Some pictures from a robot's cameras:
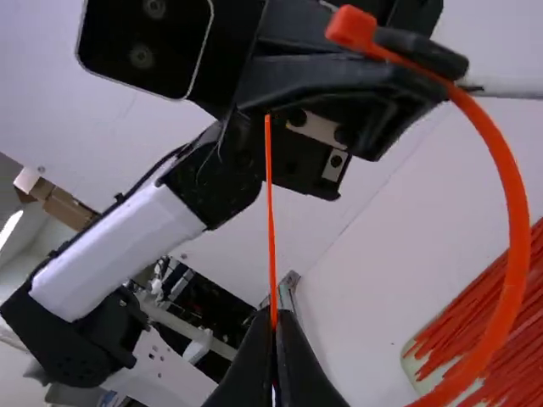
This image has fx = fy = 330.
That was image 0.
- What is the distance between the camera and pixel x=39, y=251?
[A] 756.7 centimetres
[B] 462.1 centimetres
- [B] 462.1 centimetres
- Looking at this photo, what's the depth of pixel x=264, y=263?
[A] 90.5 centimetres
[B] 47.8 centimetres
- [A] 90.5 centimetres
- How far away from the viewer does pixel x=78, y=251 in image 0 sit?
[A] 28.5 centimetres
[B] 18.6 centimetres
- [A] 28.5 centimetres
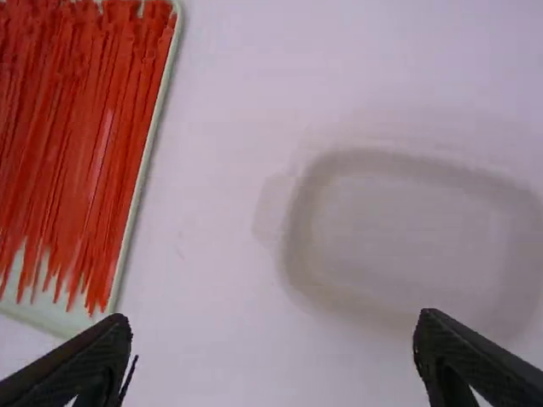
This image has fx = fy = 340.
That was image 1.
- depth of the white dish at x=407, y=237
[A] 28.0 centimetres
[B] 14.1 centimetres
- [A] 28.0 centimetres
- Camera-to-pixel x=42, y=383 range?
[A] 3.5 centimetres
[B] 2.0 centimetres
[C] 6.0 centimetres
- [C] 6.0 centimetres
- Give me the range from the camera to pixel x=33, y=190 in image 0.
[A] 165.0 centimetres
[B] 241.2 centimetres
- [B] 241.2 centimetres
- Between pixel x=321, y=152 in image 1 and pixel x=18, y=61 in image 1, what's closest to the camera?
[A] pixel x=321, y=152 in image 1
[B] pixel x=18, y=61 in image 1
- [A] pixel x=321, y=152 in image 1
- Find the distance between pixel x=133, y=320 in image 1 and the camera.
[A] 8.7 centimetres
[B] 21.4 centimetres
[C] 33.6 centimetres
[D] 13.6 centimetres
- [C] 33.6 centimetres
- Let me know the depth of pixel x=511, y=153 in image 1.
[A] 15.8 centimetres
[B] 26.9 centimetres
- [B] 26.9 centimetres
